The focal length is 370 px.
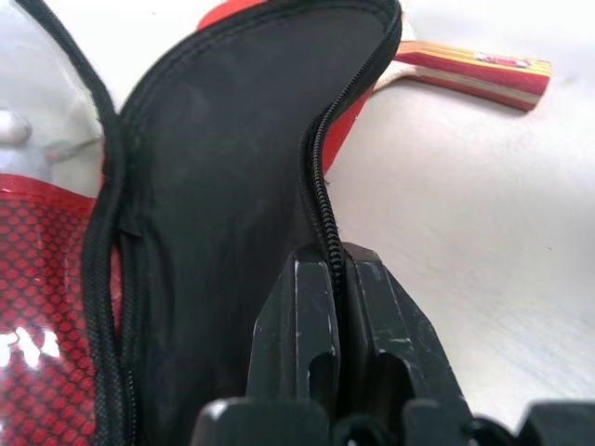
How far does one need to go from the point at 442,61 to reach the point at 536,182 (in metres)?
0.113

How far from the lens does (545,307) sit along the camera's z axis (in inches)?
6.39

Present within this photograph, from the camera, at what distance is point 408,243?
188mm

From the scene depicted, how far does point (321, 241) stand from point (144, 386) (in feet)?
0.324

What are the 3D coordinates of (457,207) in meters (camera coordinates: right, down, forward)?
(0.086, -0.009, 0.197)

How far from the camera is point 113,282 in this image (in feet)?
0.547

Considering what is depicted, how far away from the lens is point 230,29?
22.3 cm

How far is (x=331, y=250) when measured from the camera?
81 mm

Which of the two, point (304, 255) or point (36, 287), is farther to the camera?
point (36, 287)

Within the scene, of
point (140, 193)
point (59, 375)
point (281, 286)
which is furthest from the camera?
point (140, 193)

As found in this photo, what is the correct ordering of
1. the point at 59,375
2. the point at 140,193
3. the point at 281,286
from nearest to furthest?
the point at 281,286, the point at 59,375, the point at 140,193

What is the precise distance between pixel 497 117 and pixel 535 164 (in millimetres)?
44

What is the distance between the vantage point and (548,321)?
0.158m

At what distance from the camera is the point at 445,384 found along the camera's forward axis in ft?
0.188

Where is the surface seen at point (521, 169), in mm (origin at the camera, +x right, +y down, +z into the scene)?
(128, -31, 208)

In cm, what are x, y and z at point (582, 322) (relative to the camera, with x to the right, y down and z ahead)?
(12.3, 4.3, 15.6)

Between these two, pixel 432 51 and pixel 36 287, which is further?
pixel 432 51

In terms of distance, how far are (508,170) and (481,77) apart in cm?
7.8

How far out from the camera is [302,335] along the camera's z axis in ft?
0.201

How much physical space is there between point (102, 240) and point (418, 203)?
0.163 metres

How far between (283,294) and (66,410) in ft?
0.365

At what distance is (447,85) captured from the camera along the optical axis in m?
0.257

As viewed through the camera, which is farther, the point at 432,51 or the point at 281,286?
the point at 432,51
